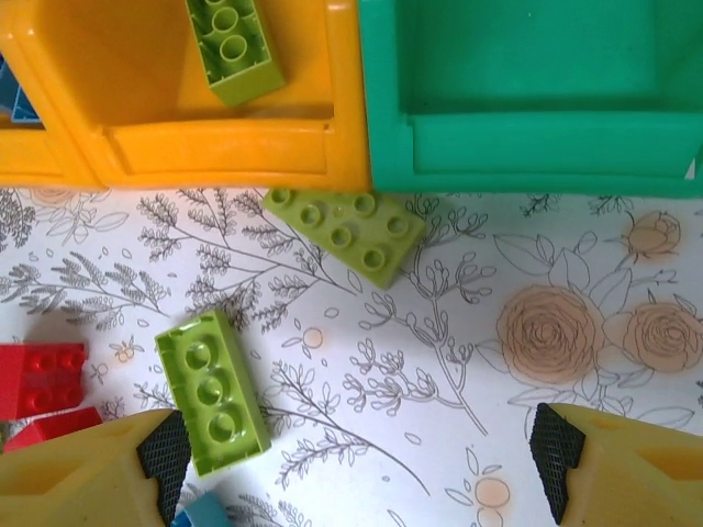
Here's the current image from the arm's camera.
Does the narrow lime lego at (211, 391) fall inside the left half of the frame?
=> Yes.
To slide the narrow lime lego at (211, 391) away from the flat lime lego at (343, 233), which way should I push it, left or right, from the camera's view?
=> Left.
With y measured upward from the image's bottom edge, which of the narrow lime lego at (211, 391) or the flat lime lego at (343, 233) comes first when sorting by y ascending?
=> The narrow lime lego.
